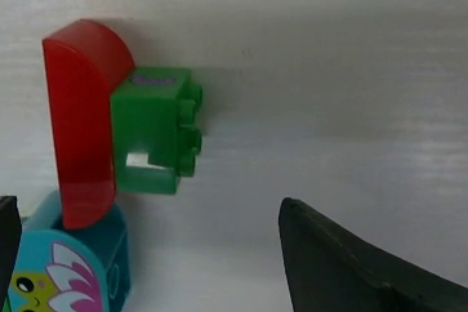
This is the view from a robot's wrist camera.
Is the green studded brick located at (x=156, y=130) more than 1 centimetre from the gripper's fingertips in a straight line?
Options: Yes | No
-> Yes
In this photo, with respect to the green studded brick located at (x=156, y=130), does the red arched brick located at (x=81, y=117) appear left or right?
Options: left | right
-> left
